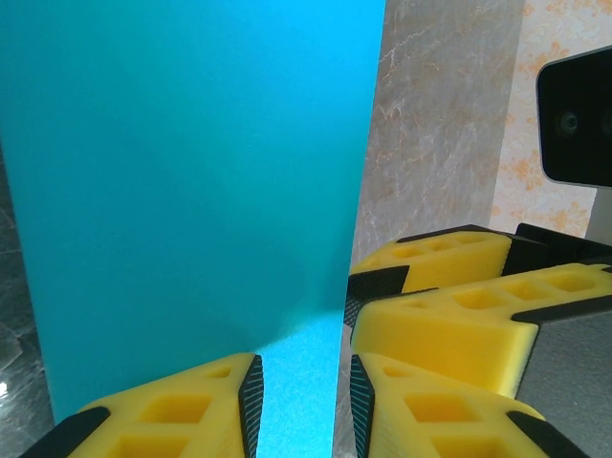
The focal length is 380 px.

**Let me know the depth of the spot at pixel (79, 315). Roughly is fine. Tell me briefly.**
0.07 m, roughly.

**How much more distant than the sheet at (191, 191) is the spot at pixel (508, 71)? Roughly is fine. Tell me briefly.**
That's about 0.37 m.

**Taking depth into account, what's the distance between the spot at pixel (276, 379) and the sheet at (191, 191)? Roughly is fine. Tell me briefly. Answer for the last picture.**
My estimate is 0.06 m.

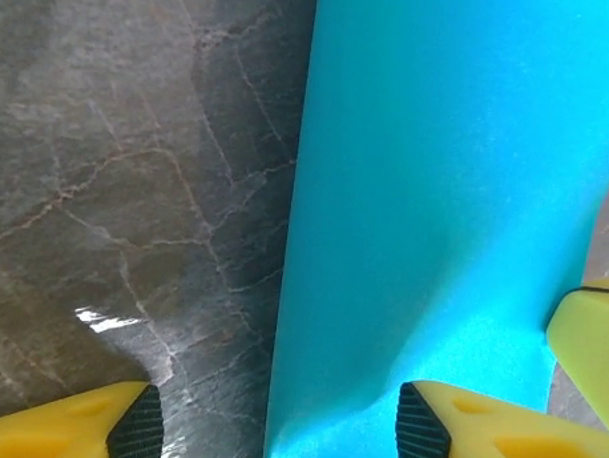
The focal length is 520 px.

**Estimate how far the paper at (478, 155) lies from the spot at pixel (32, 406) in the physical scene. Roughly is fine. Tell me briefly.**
Roughly 0.08 m in a straight line.

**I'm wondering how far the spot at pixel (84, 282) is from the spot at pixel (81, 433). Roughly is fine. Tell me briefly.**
They're about 0.02 m apart.

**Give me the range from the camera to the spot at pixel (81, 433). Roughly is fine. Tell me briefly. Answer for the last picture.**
Somewhere near 0.07 m.

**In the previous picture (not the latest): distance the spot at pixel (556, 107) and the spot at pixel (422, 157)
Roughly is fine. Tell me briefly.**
They're about 0.15 m apart.

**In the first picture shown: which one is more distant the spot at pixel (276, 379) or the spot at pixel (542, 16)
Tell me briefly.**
The spot at pixel (542, 16) lies farther out.

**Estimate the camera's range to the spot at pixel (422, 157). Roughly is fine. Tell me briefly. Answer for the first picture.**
Roughly 0.28 m from the viewpoint.

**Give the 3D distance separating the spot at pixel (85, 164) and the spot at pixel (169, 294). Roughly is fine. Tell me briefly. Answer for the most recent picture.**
Close to 0.03 m.

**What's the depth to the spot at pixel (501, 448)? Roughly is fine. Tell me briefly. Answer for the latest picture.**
That's 0.07 m.

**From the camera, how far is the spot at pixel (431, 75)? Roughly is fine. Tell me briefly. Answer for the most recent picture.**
Depth: 0.08 m.

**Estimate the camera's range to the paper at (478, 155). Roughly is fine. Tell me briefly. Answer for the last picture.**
About 0.09 m.

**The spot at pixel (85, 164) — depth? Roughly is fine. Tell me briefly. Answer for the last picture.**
The spot at pixel (85, 164) sits about 0.07 m away.

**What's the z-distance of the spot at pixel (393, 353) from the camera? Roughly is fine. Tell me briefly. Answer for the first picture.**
0.09 m.

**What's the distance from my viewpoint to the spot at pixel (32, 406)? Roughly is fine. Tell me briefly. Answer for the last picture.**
The spot at pixel (32, 406) sits about 0.08 m away.

